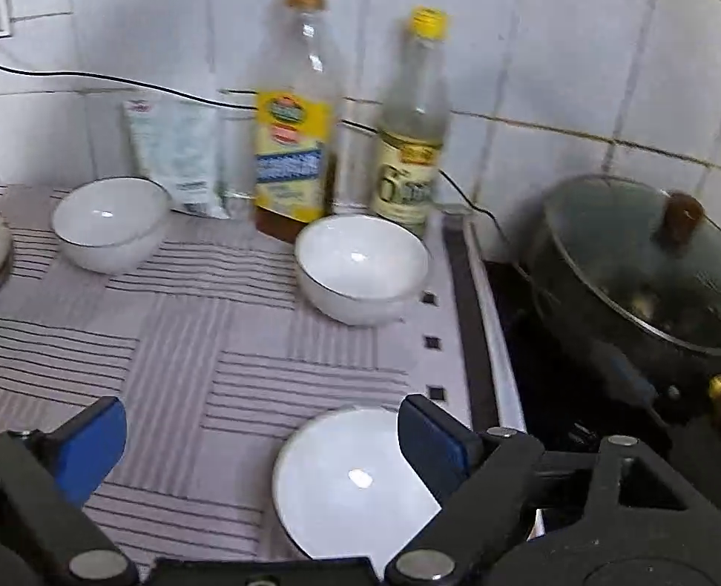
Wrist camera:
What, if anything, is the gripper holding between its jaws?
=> The gripper is not holding anything between its open jaws.
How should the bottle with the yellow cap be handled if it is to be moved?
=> Grip it firmly around the body and keep it upright so that it does not tip or spill.
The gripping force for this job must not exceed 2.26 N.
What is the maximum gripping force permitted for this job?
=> 2.26 N
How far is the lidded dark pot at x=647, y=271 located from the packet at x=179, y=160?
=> 46 cm
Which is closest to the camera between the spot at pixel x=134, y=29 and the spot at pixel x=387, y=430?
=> the spot at pixel x=387, y=430
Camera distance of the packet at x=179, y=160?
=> 53 cm
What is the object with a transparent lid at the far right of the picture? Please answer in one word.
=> Pot
